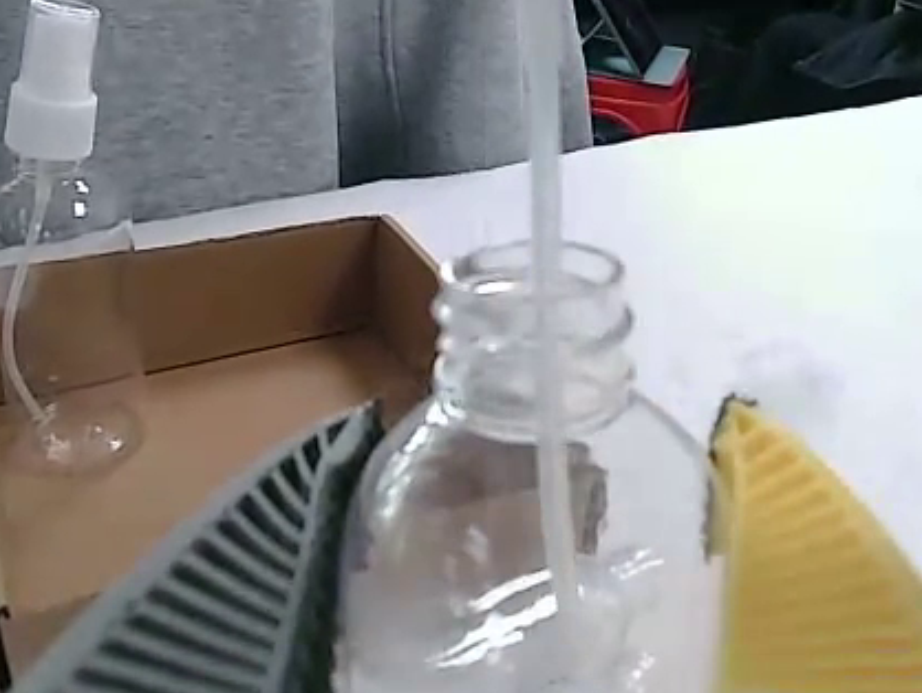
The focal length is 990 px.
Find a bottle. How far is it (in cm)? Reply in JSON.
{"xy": [459, 652], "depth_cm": 10.2}
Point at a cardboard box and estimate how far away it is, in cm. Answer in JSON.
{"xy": [270, 332], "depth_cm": 44.9}
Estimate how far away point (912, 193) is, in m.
0.625
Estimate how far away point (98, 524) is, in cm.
34.9
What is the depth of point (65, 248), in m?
0.330
